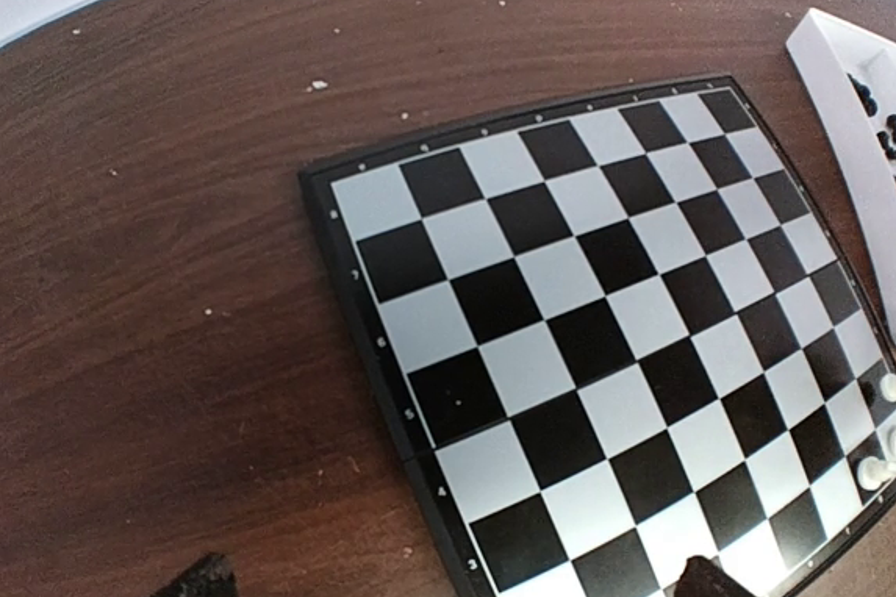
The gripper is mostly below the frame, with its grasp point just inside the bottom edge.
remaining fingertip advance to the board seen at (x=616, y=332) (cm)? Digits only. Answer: 14.0
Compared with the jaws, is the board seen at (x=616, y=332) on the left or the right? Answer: right
